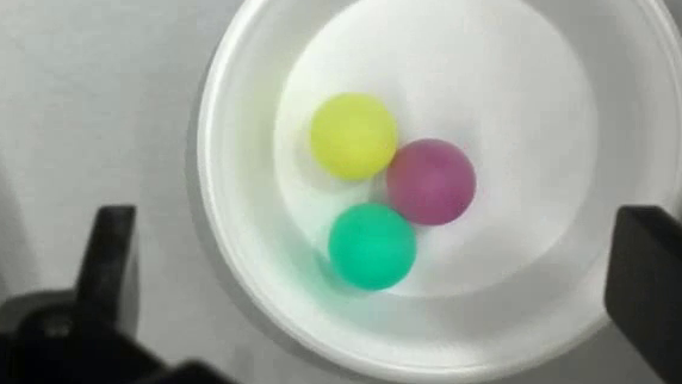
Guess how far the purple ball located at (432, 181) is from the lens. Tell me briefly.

40 centimeters.

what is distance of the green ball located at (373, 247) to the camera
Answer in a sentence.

That's 39 centimeters.

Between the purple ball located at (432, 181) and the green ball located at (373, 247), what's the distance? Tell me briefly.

Best guess: 4 centimeters.

